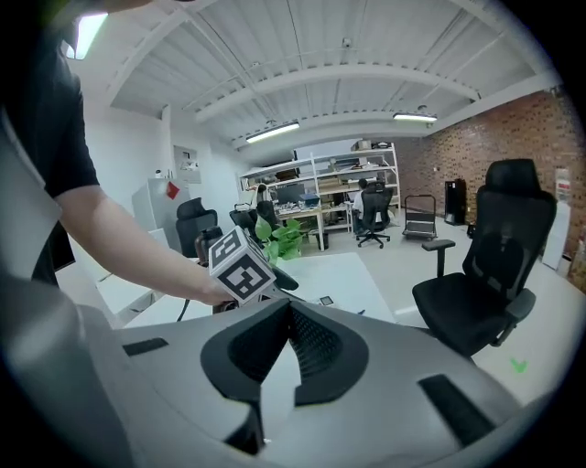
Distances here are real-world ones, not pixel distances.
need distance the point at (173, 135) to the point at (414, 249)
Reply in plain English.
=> It comes to 4.02 m.
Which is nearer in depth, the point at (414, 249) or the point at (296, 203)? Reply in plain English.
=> The point at (414, 249), I think.
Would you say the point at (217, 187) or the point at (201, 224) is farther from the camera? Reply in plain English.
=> The point at (217, 187) is the more distant one.
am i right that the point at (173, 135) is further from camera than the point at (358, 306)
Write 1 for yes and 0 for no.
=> 1
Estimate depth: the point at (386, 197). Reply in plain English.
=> About 1.81 m from the camera.
